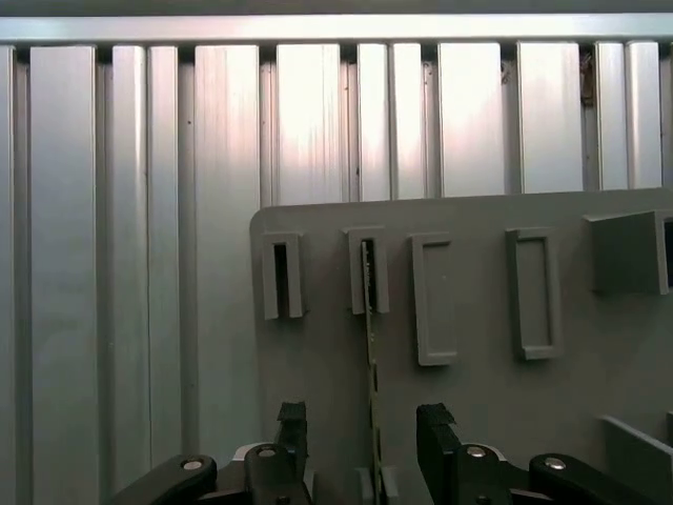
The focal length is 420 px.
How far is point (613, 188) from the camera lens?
20.4cm

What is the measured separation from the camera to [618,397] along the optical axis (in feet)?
0.640

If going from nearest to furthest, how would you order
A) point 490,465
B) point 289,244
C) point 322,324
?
point 490,465 → point 289,244 → point 322,324

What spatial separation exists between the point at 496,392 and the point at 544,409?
2.4 cm

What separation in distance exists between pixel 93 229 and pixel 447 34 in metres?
0.198

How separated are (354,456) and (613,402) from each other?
0.125m

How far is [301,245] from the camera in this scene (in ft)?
0.603

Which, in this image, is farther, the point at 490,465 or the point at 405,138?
the point at 405,138

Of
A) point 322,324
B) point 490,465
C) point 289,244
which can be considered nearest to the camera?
point 490,465

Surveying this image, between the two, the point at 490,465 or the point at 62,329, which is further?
the point at 62,329

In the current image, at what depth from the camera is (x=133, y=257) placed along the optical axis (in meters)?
0.201

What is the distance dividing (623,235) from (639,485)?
0.105 m

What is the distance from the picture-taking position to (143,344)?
19.9 centimetres

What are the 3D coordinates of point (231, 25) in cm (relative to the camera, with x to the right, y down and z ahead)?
(-5.0, -11.4, 20.3)

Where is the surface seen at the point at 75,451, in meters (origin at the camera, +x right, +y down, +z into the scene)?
(-0.124, 0.092, 0.197)

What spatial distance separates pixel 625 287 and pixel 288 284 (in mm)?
143

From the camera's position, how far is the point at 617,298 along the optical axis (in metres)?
0.196

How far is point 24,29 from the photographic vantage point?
200mm

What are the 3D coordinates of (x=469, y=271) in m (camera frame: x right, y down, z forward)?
(0.063, 0.006, 0.193)

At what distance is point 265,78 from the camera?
206mm

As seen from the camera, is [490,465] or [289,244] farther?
[289,244]

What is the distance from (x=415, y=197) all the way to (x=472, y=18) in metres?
0.094

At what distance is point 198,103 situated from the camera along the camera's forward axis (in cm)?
20.3
